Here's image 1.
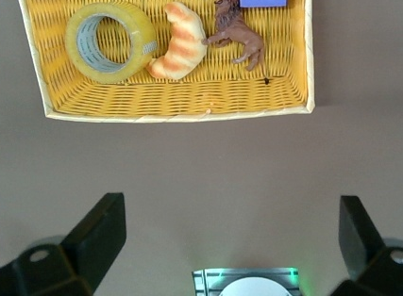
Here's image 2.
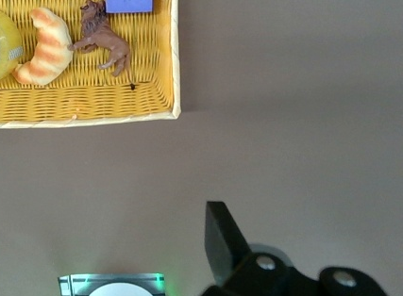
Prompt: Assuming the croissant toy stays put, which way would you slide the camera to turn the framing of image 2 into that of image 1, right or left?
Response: left

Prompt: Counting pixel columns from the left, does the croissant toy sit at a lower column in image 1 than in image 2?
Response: no

